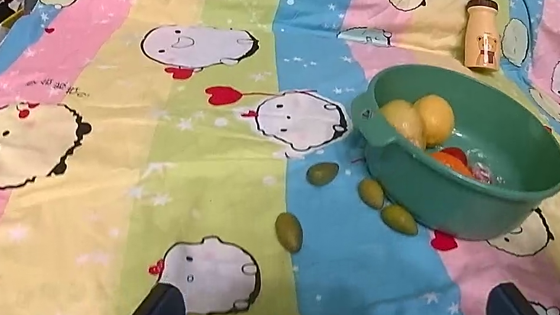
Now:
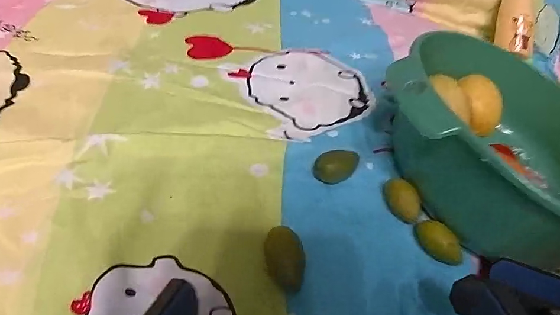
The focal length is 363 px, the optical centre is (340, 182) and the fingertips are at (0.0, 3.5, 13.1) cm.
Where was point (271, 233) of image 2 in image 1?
[279, 217]
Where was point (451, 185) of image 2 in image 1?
[406, 181]
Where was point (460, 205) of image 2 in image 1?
[415, 194]
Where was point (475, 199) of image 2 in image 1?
[425, 190]
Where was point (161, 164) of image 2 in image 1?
[201, 180]
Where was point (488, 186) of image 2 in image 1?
[433, 180]
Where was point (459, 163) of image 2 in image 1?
[410, 166]
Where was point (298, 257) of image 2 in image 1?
[297, 231]
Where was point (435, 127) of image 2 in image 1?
[380, 142]
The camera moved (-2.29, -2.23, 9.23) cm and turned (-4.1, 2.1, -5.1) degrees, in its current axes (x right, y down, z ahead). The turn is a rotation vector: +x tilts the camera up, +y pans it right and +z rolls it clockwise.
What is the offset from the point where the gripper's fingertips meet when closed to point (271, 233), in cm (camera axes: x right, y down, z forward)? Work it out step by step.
In image 1: (279, 217)
Lens distortion: small
With the camera's turn undone = (279, 217) rotated by (4.1, -2.1, 5.1) degrees = (264, 185)
Shift in y = 185 - 233 = -48 px
Pixels from centre = 185 - 182 = 3 px
Depth = (focal length * move down - pixels from centre * move ahead) / shift = (363 * (-2.23) - 3 * 9.23) / (-48) = (-809.49 - 27.69) / (-48) = -837.18 / (-48) = 17.4 cm
Right of the camera = (x - centre x) * depth / focal length = (271 - 340) * 17.4 / 363 = -3.3 cm
Down from the camera = (y - centre y) * depth / focal length = (233 - 182) * 17.4 / 363 = 2.4 cm
Offset = (right, down, depth) - fingertips = (-3.3, 2.4, 17.4) - (0.0, 3.5, 13.1) = (-3.3, -1.1, 4.3) cm
Would closing now pinch that exact spot? no
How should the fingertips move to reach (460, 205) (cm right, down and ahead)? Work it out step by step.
In image 1: (415, 194)
Lens distortion: too large to triangulate
Estimated depth: about 19.3 cm
Right of the camera: about 6.7 cm
Down from the camera: about 1.3 cm
Offset = (right, down, depth) - fingertips = (6.7, 1.3, 19.3) - (0.0, 3.5, 13.1) = (6.7, -2.2, 6.2) cm
Would closing now pinch that exact spot? no
